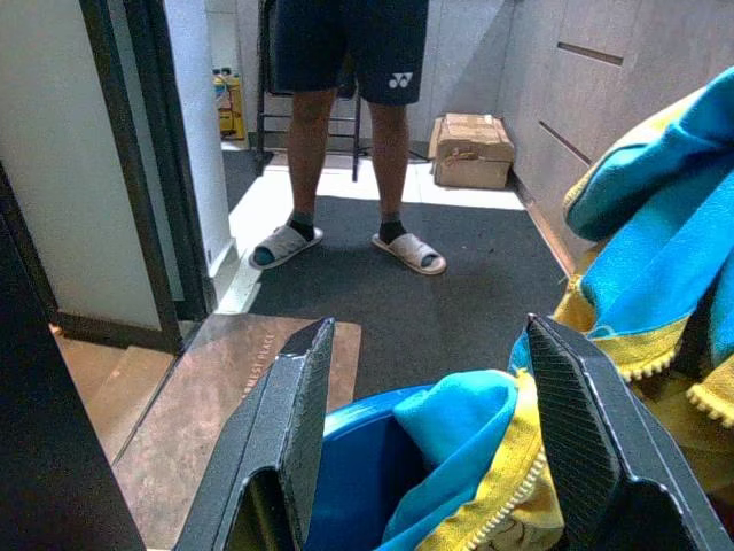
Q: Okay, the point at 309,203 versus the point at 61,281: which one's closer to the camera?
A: The point at 61,281, I think.
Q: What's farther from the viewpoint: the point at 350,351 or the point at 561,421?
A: The point at 350,351 is further.
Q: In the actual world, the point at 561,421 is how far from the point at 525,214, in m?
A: They're about 1.682 m apart.
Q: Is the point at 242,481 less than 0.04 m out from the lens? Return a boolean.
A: false
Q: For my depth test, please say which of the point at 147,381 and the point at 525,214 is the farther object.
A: I'd go with the point at 525,214.
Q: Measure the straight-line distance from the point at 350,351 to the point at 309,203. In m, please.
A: approx 0.487 m
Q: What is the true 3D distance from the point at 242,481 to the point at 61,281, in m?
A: My estimate is 1.078 m.
